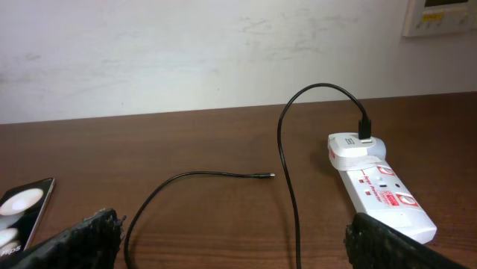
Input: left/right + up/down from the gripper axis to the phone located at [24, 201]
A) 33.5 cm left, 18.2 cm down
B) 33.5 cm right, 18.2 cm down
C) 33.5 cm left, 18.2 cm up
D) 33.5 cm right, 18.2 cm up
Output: A
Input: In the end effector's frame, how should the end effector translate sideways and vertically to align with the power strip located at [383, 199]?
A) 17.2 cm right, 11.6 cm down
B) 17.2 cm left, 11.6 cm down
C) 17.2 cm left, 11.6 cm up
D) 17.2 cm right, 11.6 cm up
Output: A
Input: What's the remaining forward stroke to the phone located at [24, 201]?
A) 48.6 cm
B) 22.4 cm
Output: B
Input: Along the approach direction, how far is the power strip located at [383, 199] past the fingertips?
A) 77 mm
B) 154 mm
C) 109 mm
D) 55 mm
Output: B
